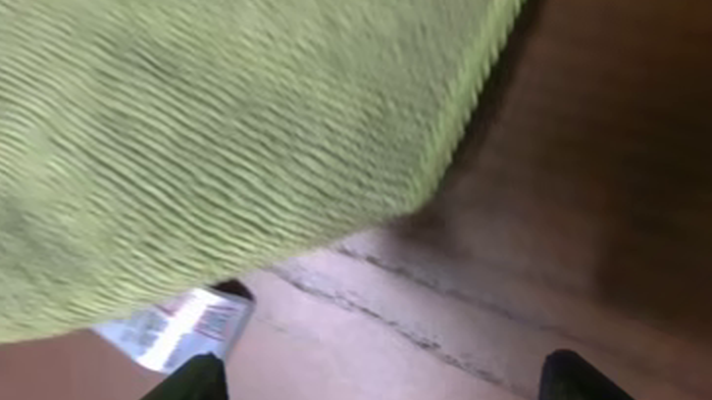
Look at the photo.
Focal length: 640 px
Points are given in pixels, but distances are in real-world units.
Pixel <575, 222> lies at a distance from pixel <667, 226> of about 15 mm.
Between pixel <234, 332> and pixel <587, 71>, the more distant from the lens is pixel <234, 332>.
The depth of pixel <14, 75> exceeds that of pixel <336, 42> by 24 mm.
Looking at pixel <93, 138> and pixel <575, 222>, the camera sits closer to pixel <575, 222>.
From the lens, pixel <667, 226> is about 104 mm away.
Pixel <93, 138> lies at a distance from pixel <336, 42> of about 58 mm.
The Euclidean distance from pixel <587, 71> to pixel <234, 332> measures 89 mm.
